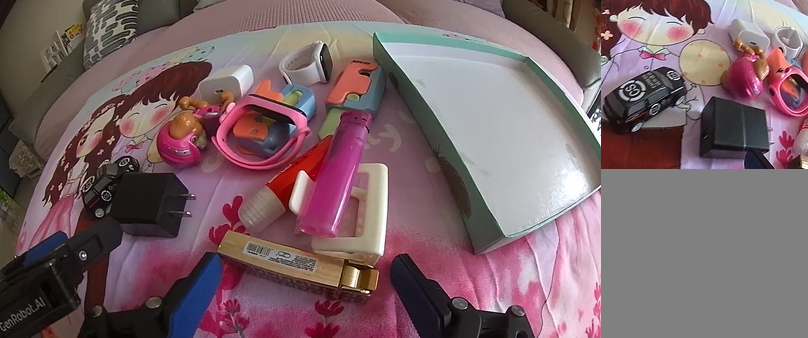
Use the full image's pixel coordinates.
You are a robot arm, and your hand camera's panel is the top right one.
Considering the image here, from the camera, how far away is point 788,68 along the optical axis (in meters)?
0.186

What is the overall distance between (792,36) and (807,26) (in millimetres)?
151

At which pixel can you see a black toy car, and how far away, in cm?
(644, 98), 12.6 cm

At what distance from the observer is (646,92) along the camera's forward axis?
129 millimetres

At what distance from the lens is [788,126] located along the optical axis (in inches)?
7.42

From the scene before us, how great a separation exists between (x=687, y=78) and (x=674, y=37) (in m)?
0.059

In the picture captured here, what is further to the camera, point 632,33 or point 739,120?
point 632,33

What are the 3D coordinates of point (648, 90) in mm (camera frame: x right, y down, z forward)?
(-40, 4, 131)

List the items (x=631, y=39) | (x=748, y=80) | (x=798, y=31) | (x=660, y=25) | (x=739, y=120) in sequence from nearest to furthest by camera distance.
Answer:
(x=739, y=120) → (x=748, y=80) → (x=631, y=39) → (x=660, y=25) → (x=798, y=31)

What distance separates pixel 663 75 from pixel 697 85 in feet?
0.135

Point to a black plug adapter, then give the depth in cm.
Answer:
(733, 127), 13.3 cm

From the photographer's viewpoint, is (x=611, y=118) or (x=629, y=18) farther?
(x=629, y=18)

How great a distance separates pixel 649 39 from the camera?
0.198 meters

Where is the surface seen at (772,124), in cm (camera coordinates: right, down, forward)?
(7.2, 3.9, 18.2)

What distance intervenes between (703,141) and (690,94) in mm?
49

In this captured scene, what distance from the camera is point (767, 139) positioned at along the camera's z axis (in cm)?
14.0

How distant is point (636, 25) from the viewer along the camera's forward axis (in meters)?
0.203

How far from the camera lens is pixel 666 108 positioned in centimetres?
15.1

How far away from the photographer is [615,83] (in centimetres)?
15.4
